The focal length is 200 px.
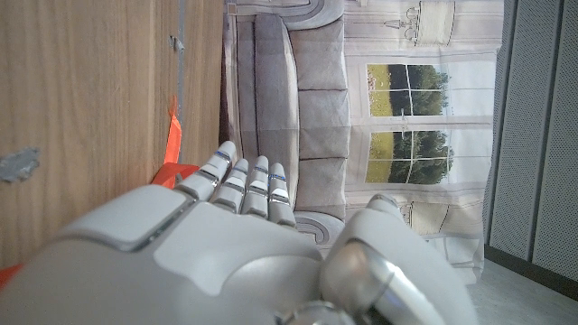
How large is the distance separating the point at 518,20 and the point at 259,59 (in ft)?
5.033

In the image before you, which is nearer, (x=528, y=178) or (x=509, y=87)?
(x=528, y=178)

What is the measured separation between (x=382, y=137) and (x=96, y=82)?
603 mm

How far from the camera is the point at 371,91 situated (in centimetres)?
59.5

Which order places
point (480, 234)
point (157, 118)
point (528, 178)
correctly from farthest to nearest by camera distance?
1. point (528, 178)
2. point (480, 234)
3. point (157, 118)

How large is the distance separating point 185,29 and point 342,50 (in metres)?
0.438

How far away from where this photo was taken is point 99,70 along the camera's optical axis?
172 millimetres

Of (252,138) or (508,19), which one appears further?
(508,19)

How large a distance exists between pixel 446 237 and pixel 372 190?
1.024 feet

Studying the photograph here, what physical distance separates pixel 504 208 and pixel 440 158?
1007mm

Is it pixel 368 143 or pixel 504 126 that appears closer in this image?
pixel 368 143

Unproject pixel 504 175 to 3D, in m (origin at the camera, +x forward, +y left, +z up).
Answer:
(1.181, -1.251, -0.034)

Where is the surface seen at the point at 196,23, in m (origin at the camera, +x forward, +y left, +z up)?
(0.378, 0.180, 0.255)

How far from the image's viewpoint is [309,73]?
22.92 inches

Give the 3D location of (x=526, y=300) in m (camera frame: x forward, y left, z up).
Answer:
(0.880, -1.026, -0.530)

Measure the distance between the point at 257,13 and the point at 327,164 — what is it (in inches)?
17.68

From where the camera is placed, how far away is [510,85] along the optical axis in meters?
1.150

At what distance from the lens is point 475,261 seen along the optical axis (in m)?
0.703

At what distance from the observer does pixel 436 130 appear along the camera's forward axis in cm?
60.6

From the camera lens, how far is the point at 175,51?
304 millimetres

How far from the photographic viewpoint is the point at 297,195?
2.078ft

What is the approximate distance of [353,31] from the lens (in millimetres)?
597

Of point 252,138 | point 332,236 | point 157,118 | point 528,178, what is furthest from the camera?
point 528,178
